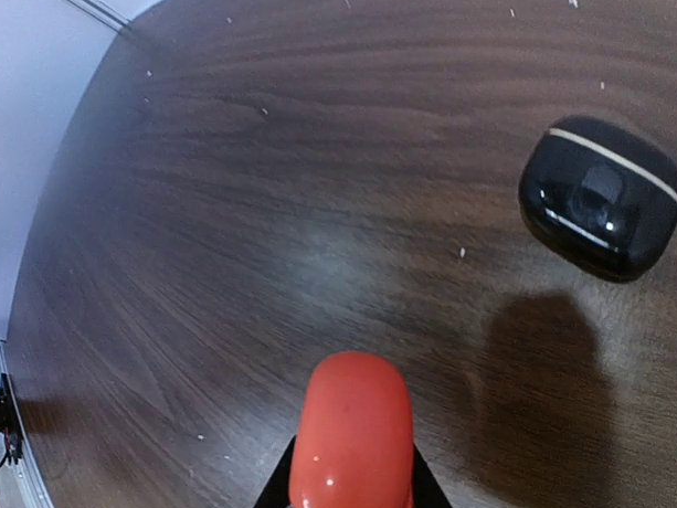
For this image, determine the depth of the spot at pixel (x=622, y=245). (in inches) Roughly 3.4 inches from the viewpoint.
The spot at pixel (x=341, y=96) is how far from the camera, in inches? Estimated at 7.2 inches.
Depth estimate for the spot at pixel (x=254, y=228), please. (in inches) About 7.5 inches from the camera.
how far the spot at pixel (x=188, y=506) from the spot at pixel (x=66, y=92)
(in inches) My estimate is 30.3 inches.
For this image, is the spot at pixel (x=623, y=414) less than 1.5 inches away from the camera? No.
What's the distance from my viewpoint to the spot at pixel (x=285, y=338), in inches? It's 6.4 inches away.
